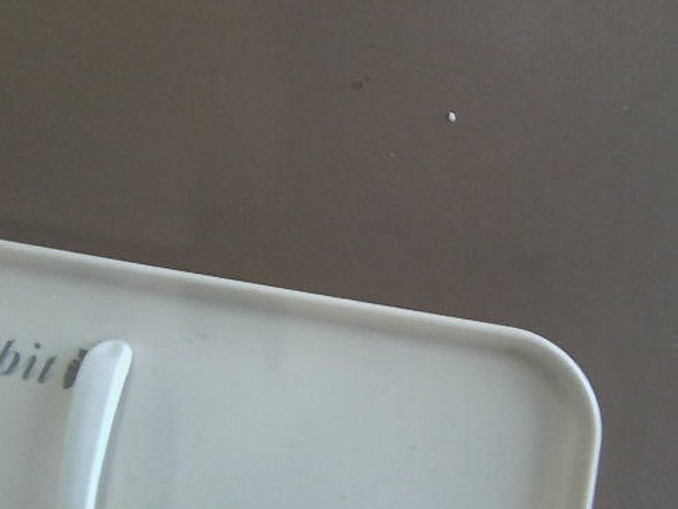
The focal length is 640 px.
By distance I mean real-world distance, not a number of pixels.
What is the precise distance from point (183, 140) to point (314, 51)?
0.06 metres

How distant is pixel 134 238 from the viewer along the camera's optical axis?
254 mm

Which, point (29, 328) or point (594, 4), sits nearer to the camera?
point (594, 4)

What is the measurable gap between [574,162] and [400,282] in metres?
0.08

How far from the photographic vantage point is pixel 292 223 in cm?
24.5

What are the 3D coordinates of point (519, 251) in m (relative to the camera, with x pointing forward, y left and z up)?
(0.233, -0.067, 0.001)

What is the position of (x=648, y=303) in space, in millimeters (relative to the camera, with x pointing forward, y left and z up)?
(226, -112, -18)

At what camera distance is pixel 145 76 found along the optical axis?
256mm

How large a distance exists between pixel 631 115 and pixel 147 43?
0.616ft

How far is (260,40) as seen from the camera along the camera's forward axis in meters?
0.25

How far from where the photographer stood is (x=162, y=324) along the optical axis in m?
0.25

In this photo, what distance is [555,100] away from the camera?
23.3 centimetres

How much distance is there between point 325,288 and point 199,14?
0.12 meters

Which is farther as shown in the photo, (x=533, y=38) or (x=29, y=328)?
(x=29, y=328)

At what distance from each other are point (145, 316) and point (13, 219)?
0.224ft

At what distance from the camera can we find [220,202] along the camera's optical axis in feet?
0.82

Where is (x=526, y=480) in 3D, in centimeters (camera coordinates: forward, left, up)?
(22.8, -6.7, -8.1)

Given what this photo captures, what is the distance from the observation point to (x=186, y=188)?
252 mm

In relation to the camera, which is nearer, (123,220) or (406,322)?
(406,322)

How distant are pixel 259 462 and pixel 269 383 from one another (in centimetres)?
3.0

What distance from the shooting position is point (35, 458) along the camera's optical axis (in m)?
0.26
